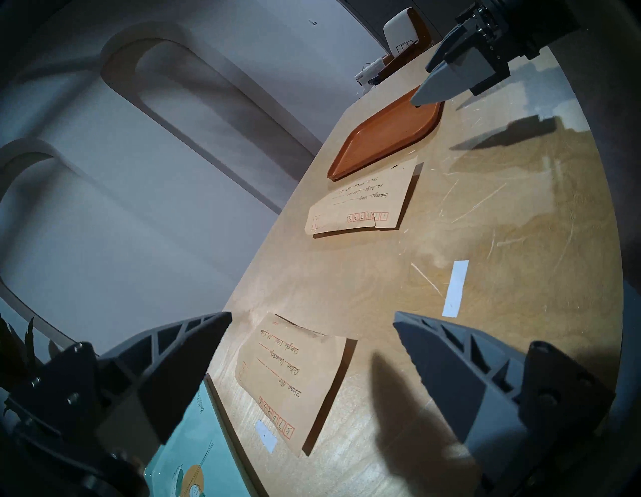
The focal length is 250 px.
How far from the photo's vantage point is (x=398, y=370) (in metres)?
0.162

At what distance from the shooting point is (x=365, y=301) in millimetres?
226

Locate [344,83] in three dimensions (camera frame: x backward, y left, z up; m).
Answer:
(-2.329, -0.291, 1.664)

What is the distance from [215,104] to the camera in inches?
68.23

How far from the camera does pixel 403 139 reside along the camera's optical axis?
0.330m

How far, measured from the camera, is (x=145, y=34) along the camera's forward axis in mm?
1393

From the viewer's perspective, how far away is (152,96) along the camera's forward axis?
4.839 ft

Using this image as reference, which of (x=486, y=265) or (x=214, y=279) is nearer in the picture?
(x=486, y=265)

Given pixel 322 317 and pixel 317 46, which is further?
pixel 317 46

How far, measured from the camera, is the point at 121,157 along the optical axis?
117.7cm

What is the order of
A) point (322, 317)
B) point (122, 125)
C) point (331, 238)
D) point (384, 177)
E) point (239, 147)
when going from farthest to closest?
point (239, 147)
point (122, 125)
point (331, 238)
point (384, 177)
point (322, 317)

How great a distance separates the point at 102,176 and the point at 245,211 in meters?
0.818

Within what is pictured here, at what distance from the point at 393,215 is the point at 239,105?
2.054 metres

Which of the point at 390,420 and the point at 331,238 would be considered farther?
the point at 331,238

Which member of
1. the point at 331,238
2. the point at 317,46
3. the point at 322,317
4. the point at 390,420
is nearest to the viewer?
the point at 390,420

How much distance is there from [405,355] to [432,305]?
4.0 centimetres

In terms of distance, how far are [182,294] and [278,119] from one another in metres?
1.549

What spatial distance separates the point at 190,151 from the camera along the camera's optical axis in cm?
140.6

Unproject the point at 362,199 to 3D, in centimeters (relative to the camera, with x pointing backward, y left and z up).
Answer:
(-29.7, -5.7, 5.8)

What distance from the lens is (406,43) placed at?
195.7 cm

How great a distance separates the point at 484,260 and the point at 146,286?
5.372 feet

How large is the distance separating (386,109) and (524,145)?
0.347m

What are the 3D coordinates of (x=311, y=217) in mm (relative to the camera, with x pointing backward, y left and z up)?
(-381, 8, 47)
